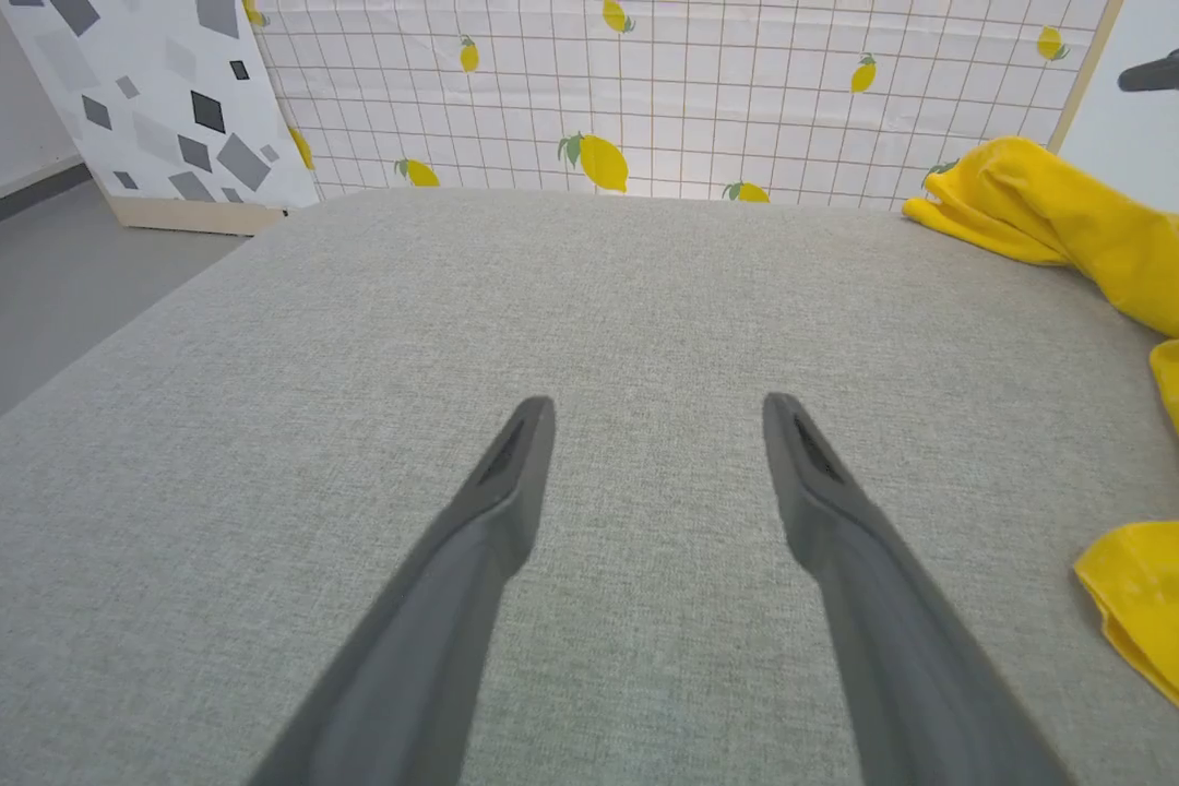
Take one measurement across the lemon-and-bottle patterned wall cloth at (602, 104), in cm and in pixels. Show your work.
Physical size ≈ 124.0 cm
Opposite edges: (281, 104), (1063, 104)
Size in the image = 1063 − 281 = 782 px
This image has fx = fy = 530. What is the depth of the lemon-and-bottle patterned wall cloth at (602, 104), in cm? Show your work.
Depth = focal length × physical size / size in the image = 530 × 124.0 / 782 = 84.0 cm
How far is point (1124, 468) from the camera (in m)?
0.190
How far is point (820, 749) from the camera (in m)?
0.133
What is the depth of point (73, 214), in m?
1.224
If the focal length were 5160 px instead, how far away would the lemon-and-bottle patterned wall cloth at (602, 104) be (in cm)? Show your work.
Depth = focal length × physical size / size in the image = 5160 × 124.0 / 782 = 818.2 cm
